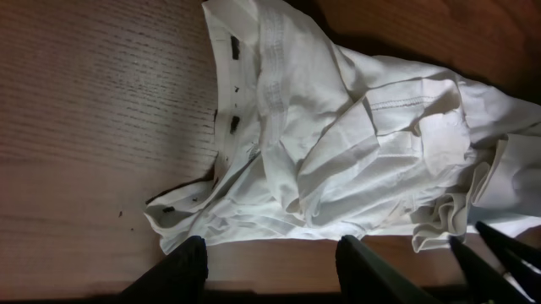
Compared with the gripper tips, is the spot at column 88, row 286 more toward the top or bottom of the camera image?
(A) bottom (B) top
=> (A) bottom
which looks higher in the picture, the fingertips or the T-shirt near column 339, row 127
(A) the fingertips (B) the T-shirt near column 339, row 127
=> (B) the T-shirt near column 339, row 127
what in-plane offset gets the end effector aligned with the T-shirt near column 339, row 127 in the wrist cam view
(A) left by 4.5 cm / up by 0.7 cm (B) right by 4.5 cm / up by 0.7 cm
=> (B) right by 4.5 cm / up by 0.7 cm
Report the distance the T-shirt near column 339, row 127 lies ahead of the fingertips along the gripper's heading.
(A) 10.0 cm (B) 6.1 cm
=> (A) 10.0 cm
